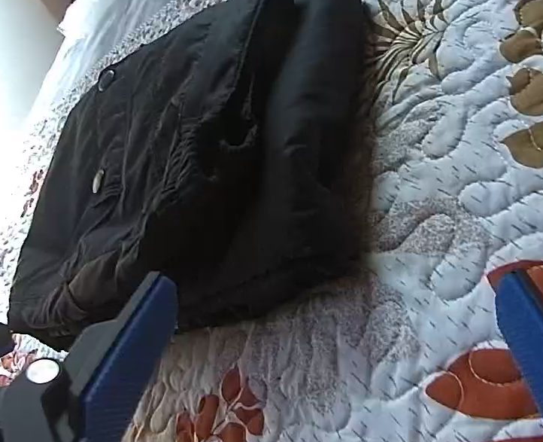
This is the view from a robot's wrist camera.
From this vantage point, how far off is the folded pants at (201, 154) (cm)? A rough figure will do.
19 centimeters
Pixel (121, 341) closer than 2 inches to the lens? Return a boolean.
false
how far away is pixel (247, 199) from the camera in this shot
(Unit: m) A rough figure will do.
0.20 meters
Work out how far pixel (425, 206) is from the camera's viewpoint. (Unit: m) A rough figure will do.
0.19 meters
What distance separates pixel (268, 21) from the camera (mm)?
235 millimeters
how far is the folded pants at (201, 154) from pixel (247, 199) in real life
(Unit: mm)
27 millimeters
